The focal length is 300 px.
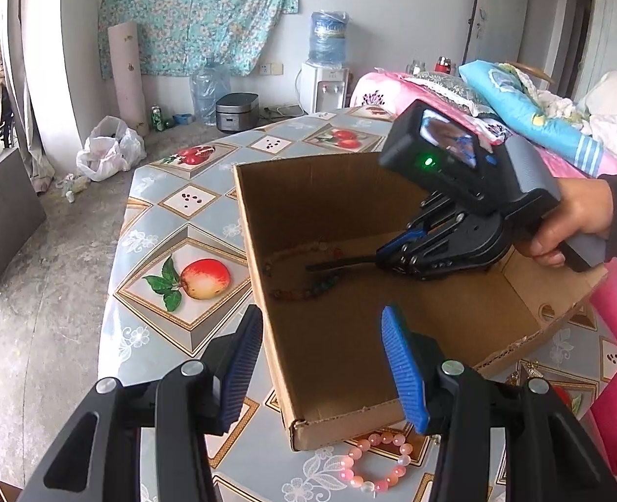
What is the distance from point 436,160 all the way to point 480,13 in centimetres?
289.0

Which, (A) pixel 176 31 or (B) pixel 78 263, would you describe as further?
(A) pixel 176 31

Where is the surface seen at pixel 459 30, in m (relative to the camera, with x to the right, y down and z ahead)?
(1.283, -1.897, 1.834)

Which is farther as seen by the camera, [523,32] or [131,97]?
[523,32]

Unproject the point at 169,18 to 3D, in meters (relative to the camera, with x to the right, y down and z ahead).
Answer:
(-0.927, -1.473, 1.353)

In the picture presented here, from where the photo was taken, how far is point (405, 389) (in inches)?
3.20

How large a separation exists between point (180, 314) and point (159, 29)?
2041 millimetres

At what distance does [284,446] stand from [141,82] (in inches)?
81.82

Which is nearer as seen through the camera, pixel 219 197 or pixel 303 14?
pixel 219 197

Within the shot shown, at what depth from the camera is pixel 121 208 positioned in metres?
1.147

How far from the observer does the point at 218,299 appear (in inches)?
11.34

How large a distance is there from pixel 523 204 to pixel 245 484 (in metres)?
0.265

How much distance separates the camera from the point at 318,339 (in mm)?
261

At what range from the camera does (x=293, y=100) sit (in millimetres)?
2067

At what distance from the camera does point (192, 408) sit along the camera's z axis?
0.065m

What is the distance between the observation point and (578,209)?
0.133 meters

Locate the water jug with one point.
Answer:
(329, 37)

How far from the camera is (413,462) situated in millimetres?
182
